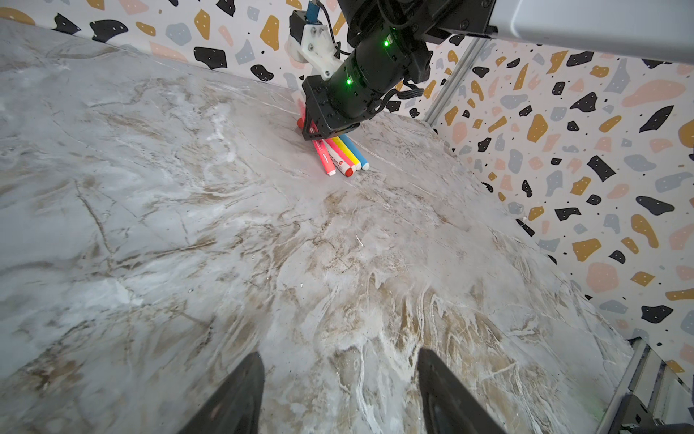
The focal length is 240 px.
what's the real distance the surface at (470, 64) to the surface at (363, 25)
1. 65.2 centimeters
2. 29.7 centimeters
1.
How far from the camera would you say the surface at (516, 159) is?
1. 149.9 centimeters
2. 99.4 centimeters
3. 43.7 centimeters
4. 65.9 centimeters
4.
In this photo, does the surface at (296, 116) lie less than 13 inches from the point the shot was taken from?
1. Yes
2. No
2.
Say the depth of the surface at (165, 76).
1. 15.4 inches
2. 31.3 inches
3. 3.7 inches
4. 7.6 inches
1.
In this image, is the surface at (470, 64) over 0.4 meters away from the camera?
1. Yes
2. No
1.
